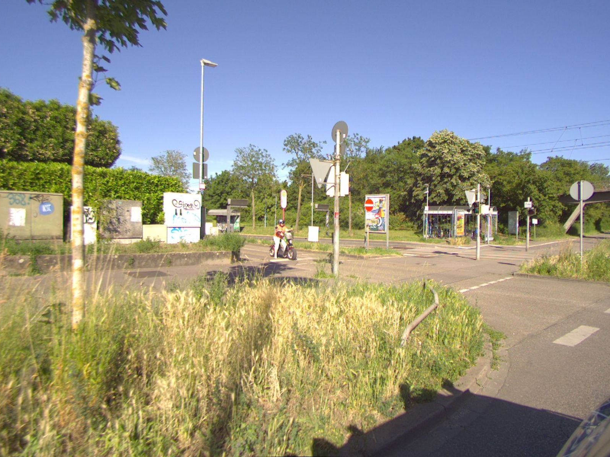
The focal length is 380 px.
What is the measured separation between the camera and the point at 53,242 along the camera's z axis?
9.79 meters

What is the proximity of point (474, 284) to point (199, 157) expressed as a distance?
1046 centimetres

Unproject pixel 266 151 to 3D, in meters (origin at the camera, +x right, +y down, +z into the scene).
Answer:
(-4.62, -8.93, 45.14)

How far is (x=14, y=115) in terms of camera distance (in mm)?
10262

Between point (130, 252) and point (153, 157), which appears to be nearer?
point (130, 252)

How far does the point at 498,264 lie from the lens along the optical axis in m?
14.9

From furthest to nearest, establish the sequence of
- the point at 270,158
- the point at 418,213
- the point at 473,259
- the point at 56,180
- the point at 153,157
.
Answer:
the point at 153,157
the point at 270,158
the point at 418,213
the point at 473,259
the point at 56,180

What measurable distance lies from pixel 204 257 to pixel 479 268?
9.33 metres

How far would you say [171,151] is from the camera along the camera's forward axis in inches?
2490

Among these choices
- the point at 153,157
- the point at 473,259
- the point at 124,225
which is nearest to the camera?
the point at 124,225

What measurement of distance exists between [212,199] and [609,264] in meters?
74.1

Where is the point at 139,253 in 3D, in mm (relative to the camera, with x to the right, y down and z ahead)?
(-4214, 616, 9610)

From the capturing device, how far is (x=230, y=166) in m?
44.4

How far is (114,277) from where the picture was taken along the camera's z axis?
8.12 metres

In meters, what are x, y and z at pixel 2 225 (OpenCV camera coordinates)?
(-7.28, -0.06, 9.01)

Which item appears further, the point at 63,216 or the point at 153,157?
the point at 153,157

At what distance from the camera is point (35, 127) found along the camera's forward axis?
35.0ft

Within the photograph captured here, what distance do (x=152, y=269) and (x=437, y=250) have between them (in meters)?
18.5

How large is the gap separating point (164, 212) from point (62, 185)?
2.91 metres

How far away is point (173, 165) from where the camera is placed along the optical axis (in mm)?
62625

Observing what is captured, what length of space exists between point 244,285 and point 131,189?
18.8 feet

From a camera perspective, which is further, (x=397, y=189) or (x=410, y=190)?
(x=397, y=189)

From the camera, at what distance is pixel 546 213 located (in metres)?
37.0
